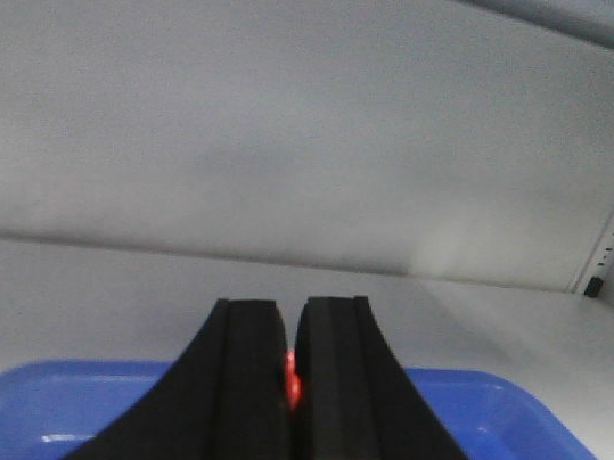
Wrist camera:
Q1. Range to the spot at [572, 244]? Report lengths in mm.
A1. around 646 mm

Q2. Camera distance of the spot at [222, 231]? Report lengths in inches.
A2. around 19.6 in

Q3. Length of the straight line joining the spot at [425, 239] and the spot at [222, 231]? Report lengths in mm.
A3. around 211 mm

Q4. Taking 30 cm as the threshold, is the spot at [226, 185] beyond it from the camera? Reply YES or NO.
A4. YES

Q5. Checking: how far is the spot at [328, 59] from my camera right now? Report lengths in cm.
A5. around 45.6 cm

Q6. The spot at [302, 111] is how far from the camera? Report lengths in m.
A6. around 0.470 m

